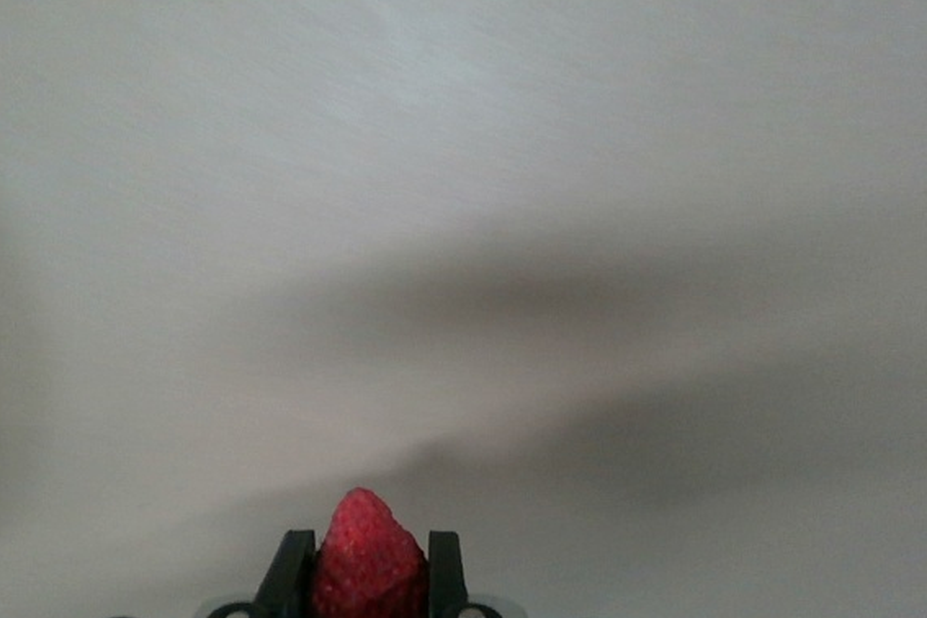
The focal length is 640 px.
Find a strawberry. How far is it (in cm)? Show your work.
Position in the image: (368, 592)
Endpoints: (313, 579), (427, 579)
Apparent span = 427 − 313 = 114 px
Physical span ≈ 2.5 cm
Distance = focal length × physical span ÷ apparent span = 640 × 2.5 ÷ 114 = 14.0 cm
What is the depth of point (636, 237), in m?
0.179
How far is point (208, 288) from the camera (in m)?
0.195
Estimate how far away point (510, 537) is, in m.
0.203
